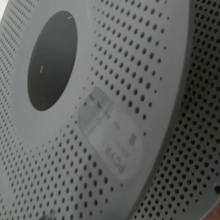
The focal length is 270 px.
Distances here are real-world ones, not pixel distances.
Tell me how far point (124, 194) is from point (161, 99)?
1.31 inches

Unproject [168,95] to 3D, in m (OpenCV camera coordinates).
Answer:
(0.019, -0.004, 0.086)

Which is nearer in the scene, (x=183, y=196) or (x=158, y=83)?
(x=158, y=83)

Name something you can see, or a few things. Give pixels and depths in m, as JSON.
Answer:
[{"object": "label", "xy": [111, 133], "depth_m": 0.108}]

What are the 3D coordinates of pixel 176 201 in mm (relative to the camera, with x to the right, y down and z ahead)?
(39, 49, 156)

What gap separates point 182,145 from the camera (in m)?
0.156

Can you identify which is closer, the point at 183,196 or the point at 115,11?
the point at 115,11

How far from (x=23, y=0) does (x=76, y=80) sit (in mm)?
103

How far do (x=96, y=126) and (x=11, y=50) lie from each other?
0.118 meters

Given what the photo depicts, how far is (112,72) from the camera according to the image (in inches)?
4.49

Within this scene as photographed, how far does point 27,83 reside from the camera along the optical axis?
7.04 inches

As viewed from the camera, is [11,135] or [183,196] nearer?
[183,196]

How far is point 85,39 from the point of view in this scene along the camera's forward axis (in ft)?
0.436

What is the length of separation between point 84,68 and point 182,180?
0.080 metres

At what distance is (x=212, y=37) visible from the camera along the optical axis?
14.7 centimetres

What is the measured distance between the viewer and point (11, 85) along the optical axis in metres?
0.197

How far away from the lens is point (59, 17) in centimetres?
16.2

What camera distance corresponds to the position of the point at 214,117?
141mm
